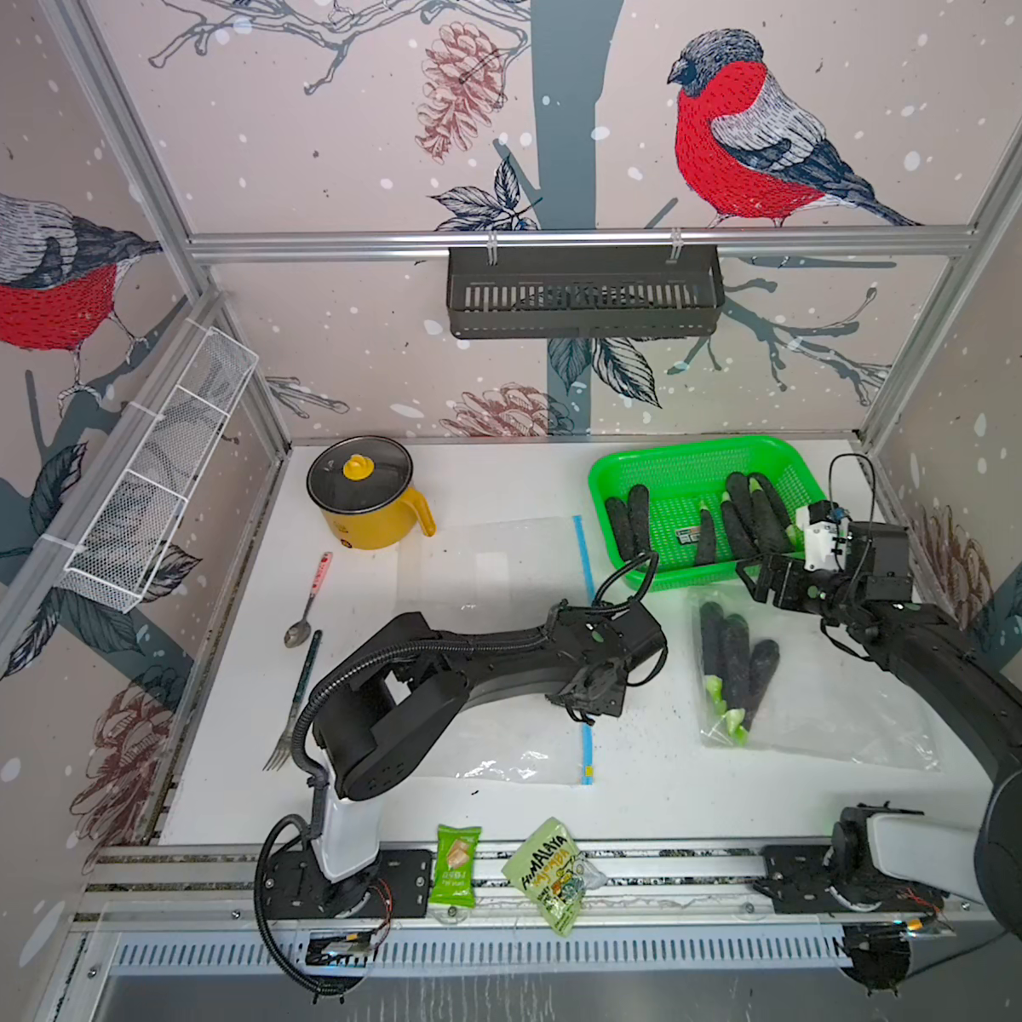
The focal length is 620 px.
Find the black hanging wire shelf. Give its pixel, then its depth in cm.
(539, 294), 108.3 cm
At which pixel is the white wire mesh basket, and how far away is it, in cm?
(131, 524), 82.8 cm
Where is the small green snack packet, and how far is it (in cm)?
(455, 883), 73.5 cm
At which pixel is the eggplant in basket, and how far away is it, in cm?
(774, 527), 102.7 cm
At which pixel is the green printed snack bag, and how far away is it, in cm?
(548, 864), 75.2 cm
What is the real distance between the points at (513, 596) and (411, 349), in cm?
48.4
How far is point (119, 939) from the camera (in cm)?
72.0
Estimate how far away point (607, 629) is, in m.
0.725
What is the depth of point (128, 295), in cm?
84.9
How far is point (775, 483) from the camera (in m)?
1.111
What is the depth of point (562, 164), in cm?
89.9
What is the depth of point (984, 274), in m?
0.963
